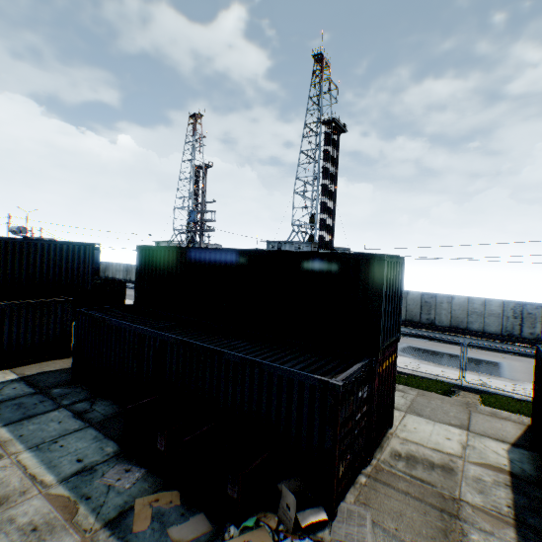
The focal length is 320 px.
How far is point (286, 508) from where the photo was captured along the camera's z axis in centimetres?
684

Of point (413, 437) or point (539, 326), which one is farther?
point (539, 326)

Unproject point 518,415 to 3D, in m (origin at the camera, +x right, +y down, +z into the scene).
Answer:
(10.13, 5.85, 12.99)

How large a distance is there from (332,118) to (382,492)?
43569 millimetres

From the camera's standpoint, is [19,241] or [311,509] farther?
[19,241]

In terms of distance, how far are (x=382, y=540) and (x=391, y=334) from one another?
5.24 m

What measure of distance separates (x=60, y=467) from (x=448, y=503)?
9749 mm

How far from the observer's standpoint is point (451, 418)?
1217 centimetres

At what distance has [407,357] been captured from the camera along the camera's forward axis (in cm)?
1979

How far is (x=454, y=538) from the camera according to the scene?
6808mm

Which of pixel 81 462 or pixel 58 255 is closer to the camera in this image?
pixel 81 462

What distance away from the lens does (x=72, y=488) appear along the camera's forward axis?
7687mm

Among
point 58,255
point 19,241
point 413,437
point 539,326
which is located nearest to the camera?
point 413,437

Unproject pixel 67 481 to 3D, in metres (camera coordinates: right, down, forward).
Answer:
(-4.94, 5.08, 7.90)

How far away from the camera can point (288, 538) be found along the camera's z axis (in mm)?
6264

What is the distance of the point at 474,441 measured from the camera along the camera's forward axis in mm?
10591

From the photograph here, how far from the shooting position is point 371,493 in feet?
26.3

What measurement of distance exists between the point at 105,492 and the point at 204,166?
6742cm

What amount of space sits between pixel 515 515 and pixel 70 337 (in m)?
18.6

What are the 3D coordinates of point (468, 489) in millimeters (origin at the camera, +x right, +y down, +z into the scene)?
(5119, 5630, 8318)

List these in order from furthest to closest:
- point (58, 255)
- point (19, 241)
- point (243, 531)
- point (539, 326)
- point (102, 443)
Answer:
point (539, 326), point (58, 255), point (19, 241), point (102, 443), point (243, 531)

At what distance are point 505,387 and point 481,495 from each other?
9782 millimetres

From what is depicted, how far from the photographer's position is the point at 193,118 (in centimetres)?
6716
